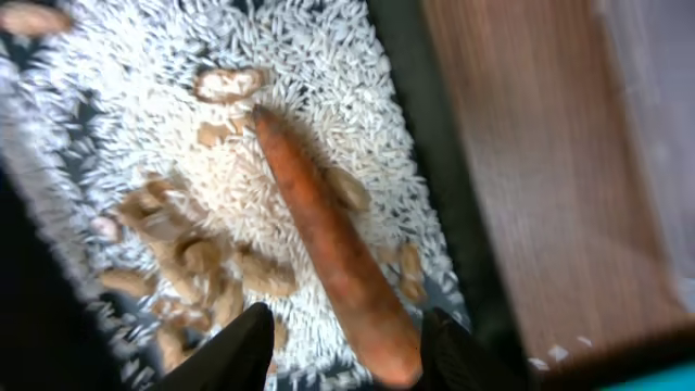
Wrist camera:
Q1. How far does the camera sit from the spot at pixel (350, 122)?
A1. ~5.7 inches.

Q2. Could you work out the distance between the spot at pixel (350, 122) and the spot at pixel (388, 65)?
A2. ~1.1 inches.

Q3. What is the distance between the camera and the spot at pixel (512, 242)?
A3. ~6.2 inches.

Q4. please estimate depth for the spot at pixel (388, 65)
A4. ~5.6 inches.

